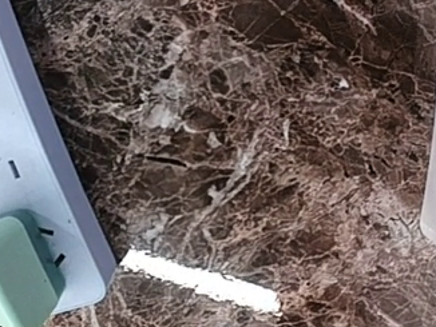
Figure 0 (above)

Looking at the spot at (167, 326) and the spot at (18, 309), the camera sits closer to the spot at (18, 309).
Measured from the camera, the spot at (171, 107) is 191 mm away.
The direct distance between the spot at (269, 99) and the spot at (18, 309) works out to 127 mm.
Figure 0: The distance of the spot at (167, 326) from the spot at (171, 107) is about 105 mm.
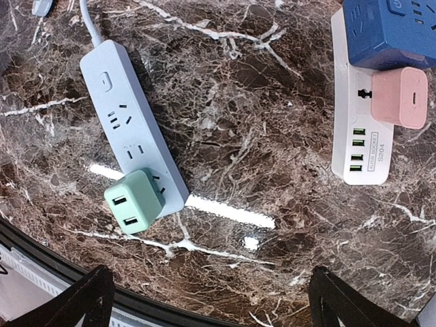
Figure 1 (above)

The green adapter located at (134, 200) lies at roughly 161 mm from the camera.
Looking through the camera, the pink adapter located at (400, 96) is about 117 mm away.
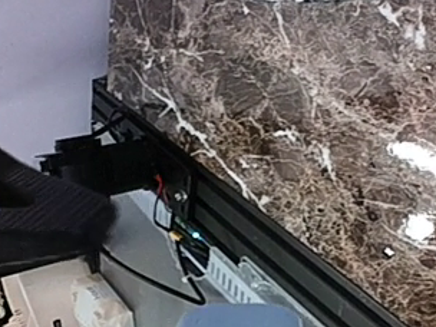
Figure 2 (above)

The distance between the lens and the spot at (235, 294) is 512 mm.
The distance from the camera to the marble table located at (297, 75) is 383 mm.
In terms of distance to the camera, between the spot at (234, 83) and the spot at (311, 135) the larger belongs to the spot at (234, 83).
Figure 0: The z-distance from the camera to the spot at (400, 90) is 186 mm.
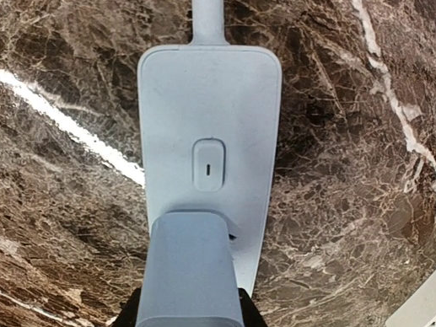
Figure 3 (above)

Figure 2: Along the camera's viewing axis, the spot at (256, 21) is 414 mm out.
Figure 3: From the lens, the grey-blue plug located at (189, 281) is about 71 mm away.
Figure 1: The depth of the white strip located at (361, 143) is 170 mm.
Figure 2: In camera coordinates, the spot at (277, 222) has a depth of 438 mm.
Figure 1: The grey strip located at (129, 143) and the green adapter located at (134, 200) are 61 mm apart.
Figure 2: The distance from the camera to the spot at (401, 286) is 328 mm.
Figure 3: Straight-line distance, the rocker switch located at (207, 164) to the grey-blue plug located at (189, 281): 36 mm.
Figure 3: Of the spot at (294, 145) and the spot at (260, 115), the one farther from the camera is the spot at (294, 145).
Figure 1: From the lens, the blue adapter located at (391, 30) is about 93 mm away.
